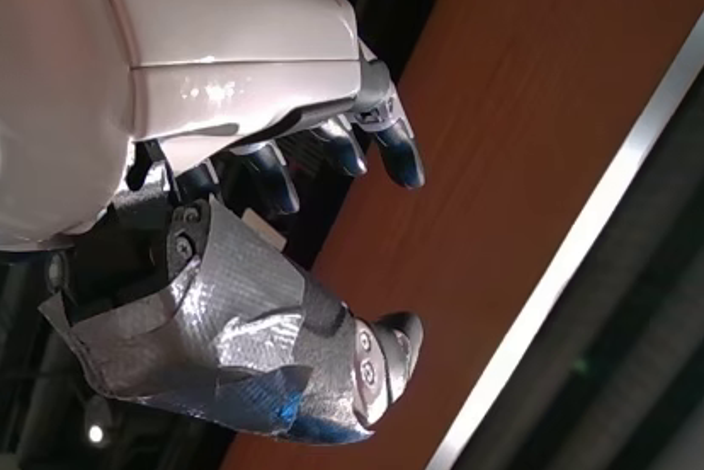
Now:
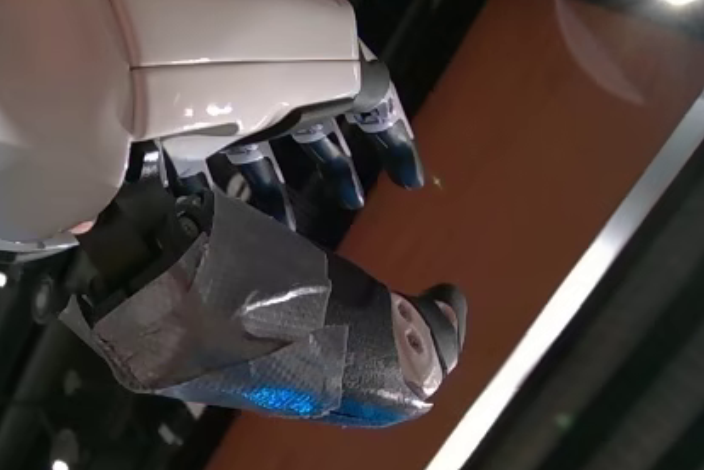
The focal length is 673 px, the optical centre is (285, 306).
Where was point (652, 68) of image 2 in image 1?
out of view
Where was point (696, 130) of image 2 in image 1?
out of view
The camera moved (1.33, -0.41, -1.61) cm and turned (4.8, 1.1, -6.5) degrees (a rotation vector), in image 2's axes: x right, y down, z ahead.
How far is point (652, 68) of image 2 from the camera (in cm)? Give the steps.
In image 1: out of view, so can't triangulate
Estimated depth ≈ 55.5 cm
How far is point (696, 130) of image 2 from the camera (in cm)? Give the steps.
In image 1: out of view, so can't triangulate
Estimated depth ≈ 53.7 cm
